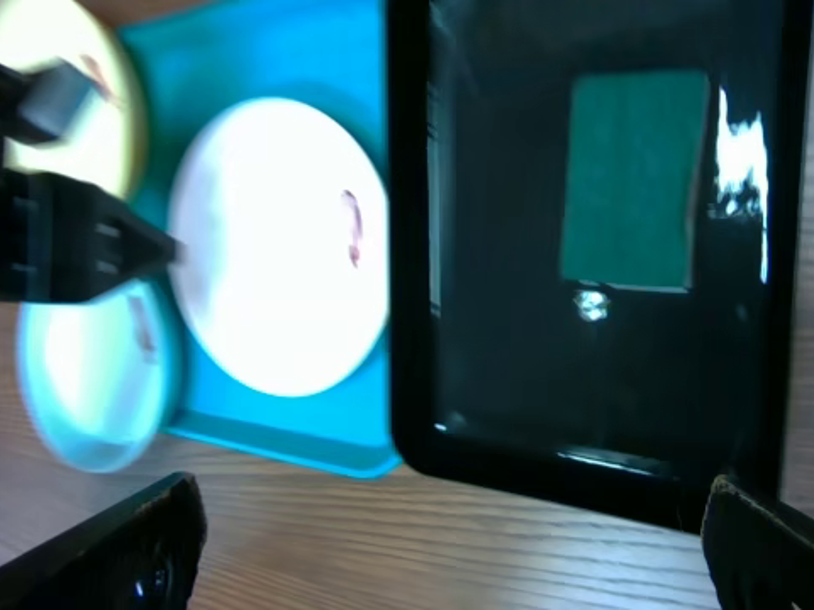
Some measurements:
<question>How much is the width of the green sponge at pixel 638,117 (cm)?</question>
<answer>Close to 5.4 cm.</answer>
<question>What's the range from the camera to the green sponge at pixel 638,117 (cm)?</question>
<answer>About 23.4 cm.</answer>
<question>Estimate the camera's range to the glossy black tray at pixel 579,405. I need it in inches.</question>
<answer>I'd estimate 11.3 in.</answer>
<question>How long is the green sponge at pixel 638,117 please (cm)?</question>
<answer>9.1 cm end to end.</answer>
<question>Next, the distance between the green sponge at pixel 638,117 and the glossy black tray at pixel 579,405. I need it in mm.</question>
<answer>144 mm or so.</answer>
